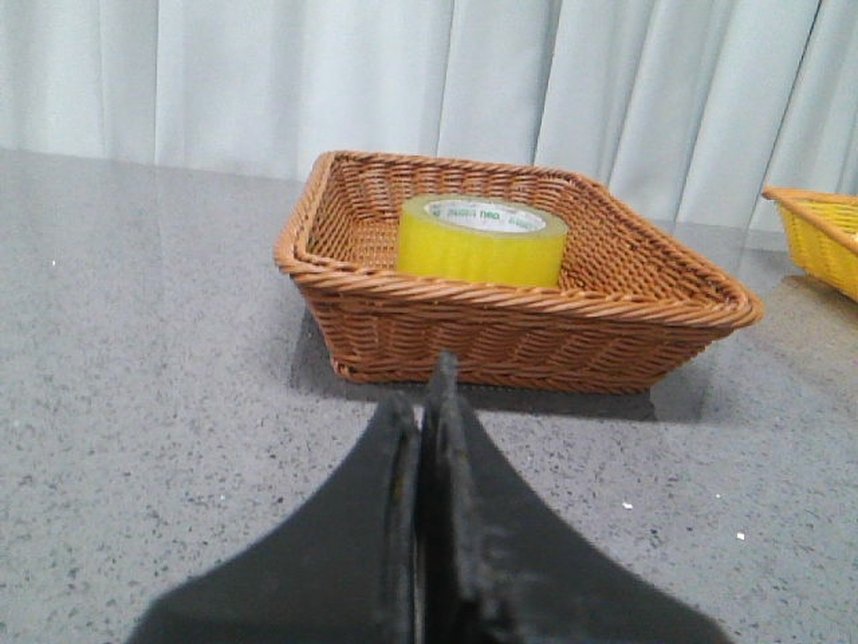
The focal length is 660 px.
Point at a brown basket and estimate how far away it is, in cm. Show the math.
Location: (402, 322)
Endpoints: (274, 261), (754, 295)
Size in pixels = √((754 − 274)² + (295 − 261)²) = 481 px
Real size ≈ 23.8 cm
Depth = focal length × real size ÷ size in pixels = 660 × 23.8 ÷ 481 = 32.7 cm
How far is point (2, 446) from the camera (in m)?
0.259
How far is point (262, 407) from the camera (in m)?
0.306
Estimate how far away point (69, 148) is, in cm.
74.5
